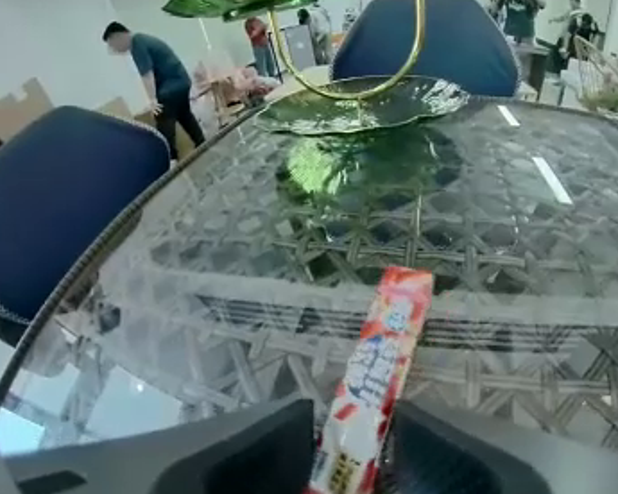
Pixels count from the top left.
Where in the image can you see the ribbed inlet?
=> I'd need a view that shows the ribbed inlet, and this one doesn't.
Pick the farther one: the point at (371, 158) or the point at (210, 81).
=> the point at (210, 81)
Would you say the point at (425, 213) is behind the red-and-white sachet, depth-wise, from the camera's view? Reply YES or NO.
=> YES
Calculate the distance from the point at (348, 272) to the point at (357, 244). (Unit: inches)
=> 1.1 inches
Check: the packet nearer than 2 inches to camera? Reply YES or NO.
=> NO
